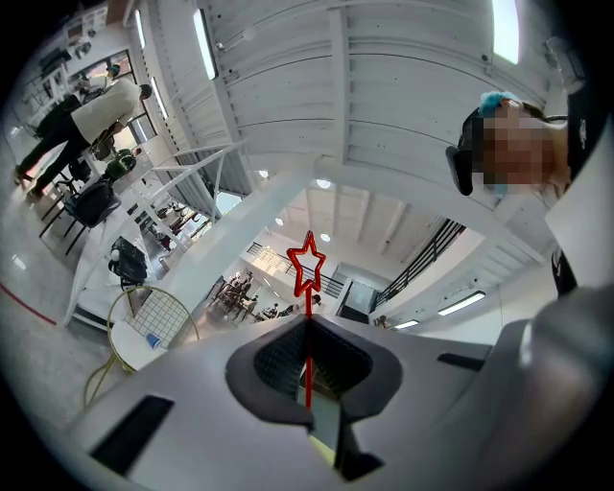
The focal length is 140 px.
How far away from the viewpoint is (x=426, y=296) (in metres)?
2.360

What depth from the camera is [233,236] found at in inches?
40.04

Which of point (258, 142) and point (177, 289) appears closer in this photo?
point (177, 289)

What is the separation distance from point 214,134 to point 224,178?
2006 millimetres

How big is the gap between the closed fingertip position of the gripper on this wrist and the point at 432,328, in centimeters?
481.0

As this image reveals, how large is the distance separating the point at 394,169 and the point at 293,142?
4.580ft

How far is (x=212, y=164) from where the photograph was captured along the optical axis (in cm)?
136.9

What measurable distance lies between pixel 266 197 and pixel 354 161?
3.794 feet

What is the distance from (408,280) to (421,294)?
142.0 cm

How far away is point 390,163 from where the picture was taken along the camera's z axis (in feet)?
4.565

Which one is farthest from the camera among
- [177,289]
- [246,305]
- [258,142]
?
[246,305]

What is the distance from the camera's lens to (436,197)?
3.961 feet

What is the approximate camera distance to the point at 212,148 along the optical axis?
1.128 meters

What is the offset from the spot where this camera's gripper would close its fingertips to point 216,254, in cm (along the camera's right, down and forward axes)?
(-65.1, 1.4, 81.8)

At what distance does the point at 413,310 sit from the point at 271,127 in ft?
16.574

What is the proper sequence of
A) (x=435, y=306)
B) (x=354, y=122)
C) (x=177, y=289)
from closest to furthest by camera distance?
(x=177, y=289)
(x=354, y=122)
(x=435, y=306)

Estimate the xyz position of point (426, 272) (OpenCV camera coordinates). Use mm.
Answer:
(2360, 554, 2396)

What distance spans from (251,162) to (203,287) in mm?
2107

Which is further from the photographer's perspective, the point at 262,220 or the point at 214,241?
the point at 262,220

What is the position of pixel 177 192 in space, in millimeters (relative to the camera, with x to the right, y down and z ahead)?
(-1661, -678, 1440)

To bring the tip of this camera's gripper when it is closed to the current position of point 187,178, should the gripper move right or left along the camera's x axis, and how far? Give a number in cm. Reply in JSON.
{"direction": "left", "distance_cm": 108.5}

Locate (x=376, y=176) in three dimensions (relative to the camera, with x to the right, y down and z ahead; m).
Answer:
(0.753, -0.746, 1.418)

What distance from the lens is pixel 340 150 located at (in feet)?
4.666

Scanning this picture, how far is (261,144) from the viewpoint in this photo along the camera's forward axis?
206.3 cm

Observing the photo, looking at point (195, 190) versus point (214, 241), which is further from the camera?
point (195, 190)

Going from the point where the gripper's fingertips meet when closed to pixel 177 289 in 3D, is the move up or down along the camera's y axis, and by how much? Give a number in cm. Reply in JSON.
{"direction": "down", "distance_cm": 22.8}

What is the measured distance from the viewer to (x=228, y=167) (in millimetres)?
1278
